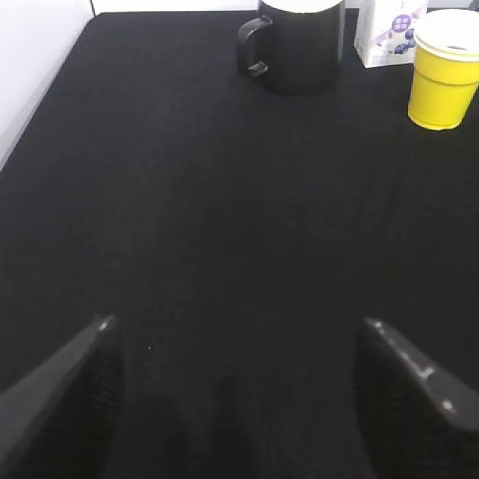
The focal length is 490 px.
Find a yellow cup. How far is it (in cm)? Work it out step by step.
Pixel: (442, 92)
Edge pixels: (417, 48), (478, 85)
Apparent size = √((478 - 417)² + (85 - 48)²) = 71 px
Real size ≈ 5.9 cm
Distance from the camera = focal length · real size / apparent size = 490 · 5.9 / 71 = 40.7 cm
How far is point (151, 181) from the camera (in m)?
0.416
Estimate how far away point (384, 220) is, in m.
0.371
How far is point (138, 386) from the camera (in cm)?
29.3
